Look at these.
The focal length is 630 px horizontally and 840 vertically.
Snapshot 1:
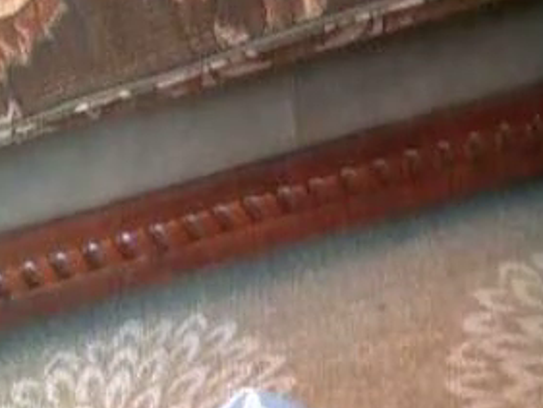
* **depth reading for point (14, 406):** 0.798 m
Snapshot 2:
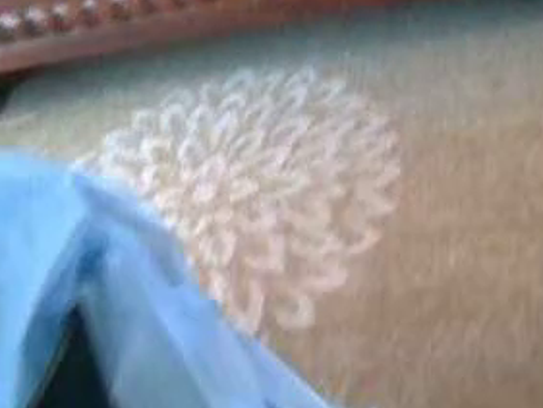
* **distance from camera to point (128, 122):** 0.878 m
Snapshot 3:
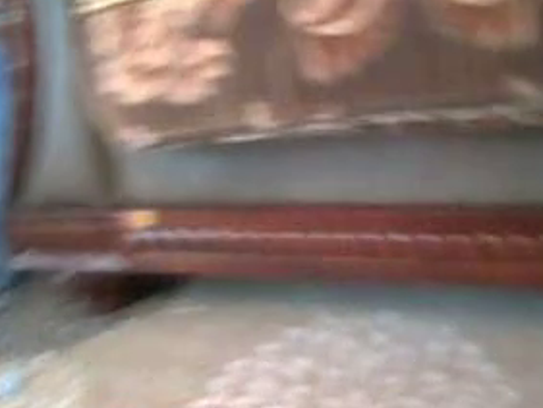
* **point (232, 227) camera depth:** 0.940 m
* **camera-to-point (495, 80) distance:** 0.659 m
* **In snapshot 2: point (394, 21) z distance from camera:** 0.874 m
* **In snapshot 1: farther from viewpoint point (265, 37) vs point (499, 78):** Point (499, 78)
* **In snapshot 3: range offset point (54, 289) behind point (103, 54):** 0.379 m
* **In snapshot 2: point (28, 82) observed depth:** 1.042 m
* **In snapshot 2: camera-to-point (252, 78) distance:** 0.869 m
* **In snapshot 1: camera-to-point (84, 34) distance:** 0.628 m
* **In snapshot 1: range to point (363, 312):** 0.775 m
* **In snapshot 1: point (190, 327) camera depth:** 0.837 m
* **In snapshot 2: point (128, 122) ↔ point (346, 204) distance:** 0.363 m
